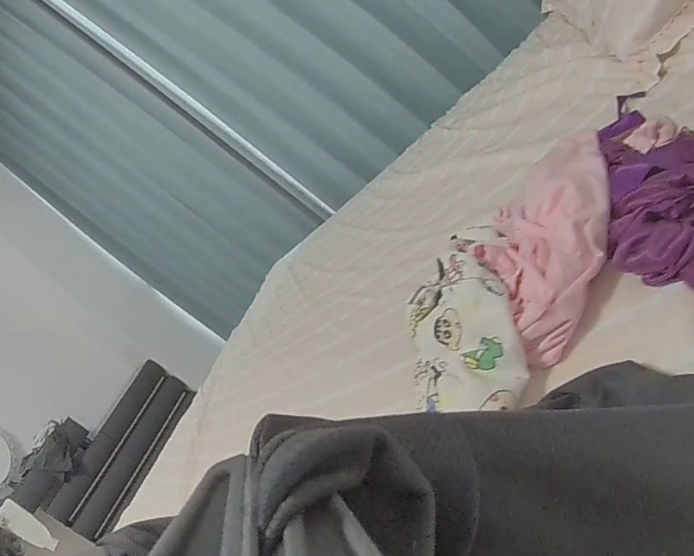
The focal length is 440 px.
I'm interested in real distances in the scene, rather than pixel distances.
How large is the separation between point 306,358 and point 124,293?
237.1cm

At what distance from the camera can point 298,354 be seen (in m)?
1.08

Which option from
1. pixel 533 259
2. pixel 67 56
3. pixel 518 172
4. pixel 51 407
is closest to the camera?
pixel 533 259

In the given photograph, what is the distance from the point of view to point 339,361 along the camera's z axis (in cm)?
87.8

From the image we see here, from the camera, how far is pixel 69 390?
8.641 ft

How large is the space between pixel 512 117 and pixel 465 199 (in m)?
0.22

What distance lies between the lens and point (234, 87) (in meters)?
1.80

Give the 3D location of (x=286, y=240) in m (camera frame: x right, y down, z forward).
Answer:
(-0.322, -0.202, 2.377)

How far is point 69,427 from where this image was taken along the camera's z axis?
2282 millimetres

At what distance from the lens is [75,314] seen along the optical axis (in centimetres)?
273.8

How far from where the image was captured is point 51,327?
270.4 centimetres

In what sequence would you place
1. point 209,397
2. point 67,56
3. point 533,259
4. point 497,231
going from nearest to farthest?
1. point 533,259
2. point 497,231
3. point 209,397
4. point 67,56

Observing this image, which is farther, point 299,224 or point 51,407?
point 51,407

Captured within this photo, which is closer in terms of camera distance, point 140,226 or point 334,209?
point 334,209

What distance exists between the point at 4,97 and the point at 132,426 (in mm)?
2309

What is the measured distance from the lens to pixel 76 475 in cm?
218.9

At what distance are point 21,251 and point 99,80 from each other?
4.636 feet

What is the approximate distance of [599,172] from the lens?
1.571 ft

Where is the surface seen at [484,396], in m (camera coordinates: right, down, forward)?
(0.137, 0.116, 0.437)

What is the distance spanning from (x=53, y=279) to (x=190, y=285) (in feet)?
3.15

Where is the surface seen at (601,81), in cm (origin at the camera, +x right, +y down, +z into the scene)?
(42.8, -30.3, 65.3)

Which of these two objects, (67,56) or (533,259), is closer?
(533,259)

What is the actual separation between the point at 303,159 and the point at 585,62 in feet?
4.73
